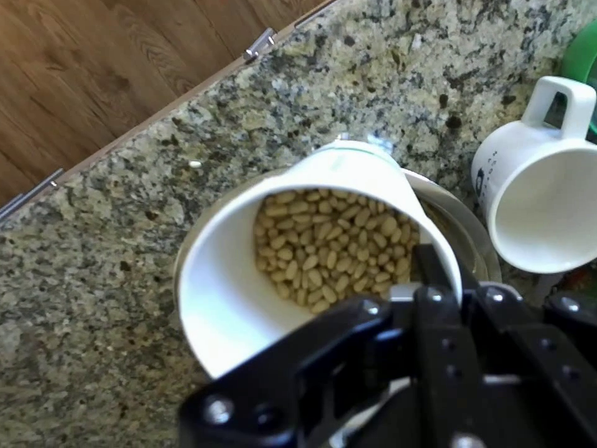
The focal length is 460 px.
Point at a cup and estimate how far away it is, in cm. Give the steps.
Position in the image: (553, 184)
Edge pixels: (521, 118), (586, 262)
Size in pixels = sqrt((586 - 521)^2 + (262 - 118)^2) = 158 px
Physical size: about 11.3 cm
Distance from the camera = focal length * physical size / size in pixels = 460 * 11.3 / 158 = 32.9 cm
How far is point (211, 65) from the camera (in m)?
1.163
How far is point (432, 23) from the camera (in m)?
0.323
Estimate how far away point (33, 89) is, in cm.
117.7
